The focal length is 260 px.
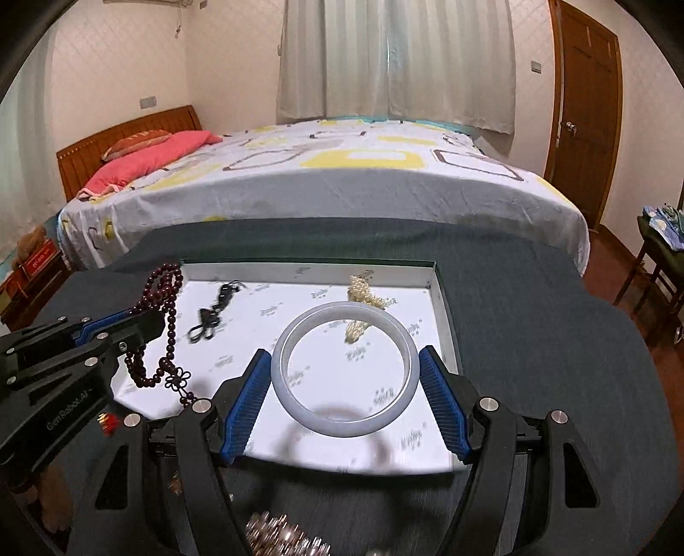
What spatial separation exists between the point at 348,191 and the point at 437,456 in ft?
1.439

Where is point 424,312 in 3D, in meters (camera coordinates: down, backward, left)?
(0.027, -0.264, -0.082)

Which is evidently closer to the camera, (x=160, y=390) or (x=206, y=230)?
(x=160, y=390)

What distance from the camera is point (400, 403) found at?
101 millimetres

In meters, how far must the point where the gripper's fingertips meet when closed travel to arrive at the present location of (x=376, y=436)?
0.088

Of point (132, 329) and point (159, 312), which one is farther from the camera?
point (159, 312)

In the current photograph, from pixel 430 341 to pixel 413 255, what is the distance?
0.169m

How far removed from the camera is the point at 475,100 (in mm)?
1244

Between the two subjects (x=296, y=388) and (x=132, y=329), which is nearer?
(x=132, y=329)

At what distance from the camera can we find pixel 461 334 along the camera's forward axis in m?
0.246

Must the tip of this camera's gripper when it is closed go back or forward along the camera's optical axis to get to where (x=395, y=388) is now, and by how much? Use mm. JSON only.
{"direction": "forward", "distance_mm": 72}

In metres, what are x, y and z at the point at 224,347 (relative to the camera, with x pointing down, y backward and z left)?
(0.061, -0.240, 0.123)

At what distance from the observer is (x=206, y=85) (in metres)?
1.471

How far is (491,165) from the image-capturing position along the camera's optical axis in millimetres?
538

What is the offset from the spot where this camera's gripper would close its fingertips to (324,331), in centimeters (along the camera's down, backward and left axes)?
(0.7, -12.4, 2.2)

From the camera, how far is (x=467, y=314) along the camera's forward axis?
26.9 cm

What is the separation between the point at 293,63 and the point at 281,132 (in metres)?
0.735

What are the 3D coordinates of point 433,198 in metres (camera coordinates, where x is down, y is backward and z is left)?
(-0.160, -0.438, -0.159)

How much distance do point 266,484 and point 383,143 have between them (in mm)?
827

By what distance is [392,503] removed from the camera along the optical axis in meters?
0.130

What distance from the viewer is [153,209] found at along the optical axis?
22.54 inches

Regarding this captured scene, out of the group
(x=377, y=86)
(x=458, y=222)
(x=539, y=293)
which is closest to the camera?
(x=539, y=293)

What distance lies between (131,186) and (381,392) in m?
1.168

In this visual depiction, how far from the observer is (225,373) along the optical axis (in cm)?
21.6

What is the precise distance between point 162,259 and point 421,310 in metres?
0.446

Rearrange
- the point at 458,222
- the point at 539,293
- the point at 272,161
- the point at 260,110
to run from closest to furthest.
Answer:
1. the point at 539,293
2. the point at 458,222
3. the point at 272,161
4. the point at 260,110

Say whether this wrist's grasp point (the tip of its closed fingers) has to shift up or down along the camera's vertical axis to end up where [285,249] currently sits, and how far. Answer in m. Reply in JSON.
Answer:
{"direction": "up", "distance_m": 0.093}
